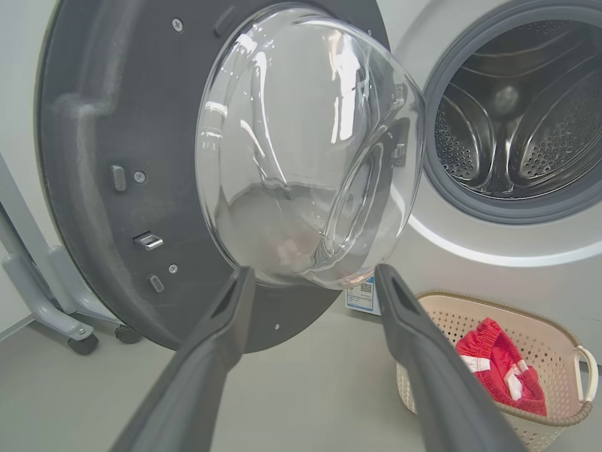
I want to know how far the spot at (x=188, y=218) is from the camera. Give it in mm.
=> 234
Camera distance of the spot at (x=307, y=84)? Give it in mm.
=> 250
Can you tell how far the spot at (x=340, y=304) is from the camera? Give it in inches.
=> 30.7
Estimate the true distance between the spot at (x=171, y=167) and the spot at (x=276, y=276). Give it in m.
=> 0.141
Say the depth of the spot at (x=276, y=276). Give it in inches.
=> 11.8
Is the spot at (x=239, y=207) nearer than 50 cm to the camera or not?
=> yes
